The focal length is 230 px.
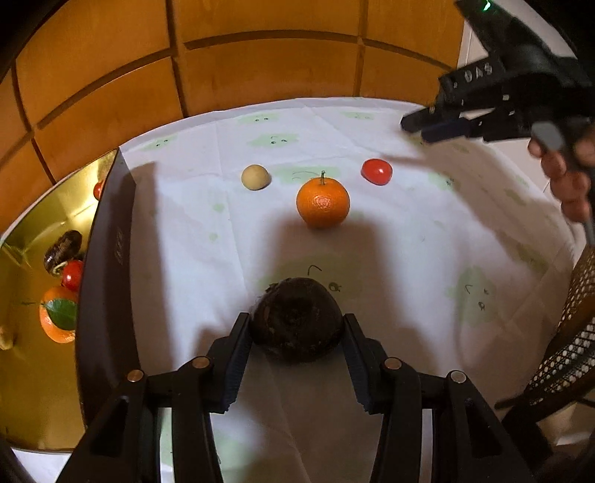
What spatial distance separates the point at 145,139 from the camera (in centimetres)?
30.2

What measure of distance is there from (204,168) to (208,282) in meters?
0.151

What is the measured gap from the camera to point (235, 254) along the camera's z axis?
0.517 feet

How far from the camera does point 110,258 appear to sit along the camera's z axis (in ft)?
0.371

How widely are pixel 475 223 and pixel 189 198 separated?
0.975ft

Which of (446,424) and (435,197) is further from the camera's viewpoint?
(435,197)

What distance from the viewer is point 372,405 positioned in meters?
0.061

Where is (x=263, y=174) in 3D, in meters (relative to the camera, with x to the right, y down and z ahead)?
(-0.029, -0.076, 0.195)

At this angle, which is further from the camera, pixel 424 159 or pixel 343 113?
pixel 343 113

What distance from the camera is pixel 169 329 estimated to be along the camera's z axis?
121 mm

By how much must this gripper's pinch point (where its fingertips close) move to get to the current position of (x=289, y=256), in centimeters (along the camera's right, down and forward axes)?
(-0.4, -3.6, 2.7)

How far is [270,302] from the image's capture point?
10.9cm

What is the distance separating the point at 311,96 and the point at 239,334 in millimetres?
514

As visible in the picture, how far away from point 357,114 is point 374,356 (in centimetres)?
42.2

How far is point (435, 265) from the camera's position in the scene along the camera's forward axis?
15.5 centimetres

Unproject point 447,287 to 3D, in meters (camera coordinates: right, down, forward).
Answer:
(0.114, 0.021, 0.143)

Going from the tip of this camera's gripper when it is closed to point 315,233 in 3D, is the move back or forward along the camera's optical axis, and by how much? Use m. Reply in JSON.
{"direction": "forward", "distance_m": 0.041}

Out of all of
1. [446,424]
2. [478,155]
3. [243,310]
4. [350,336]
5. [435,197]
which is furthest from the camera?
[478,155]

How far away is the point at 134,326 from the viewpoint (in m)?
0.119

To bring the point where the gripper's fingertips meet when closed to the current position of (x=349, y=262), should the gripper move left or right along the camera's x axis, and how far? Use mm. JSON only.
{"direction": "right", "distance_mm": 37}

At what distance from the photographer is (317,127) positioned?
300mm

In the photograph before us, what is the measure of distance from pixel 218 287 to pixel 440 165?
0.326 metres

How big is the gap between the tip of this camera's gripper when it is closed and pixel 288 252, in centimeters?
5.0

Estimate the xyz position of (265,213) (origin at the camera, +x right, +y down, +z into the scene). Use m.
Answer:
(-0.025, -0.037, 0.184)

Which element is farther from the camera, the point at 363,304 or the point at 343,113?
the point at 343,113

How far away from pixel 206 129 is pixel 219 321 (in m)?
0.316

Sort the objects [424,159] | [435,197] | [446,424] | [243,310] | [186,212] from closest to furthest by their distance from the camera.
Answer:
1. [446,424]
2. [243,310]
3. [186,212]
4. [435,197]
5. [424,159]
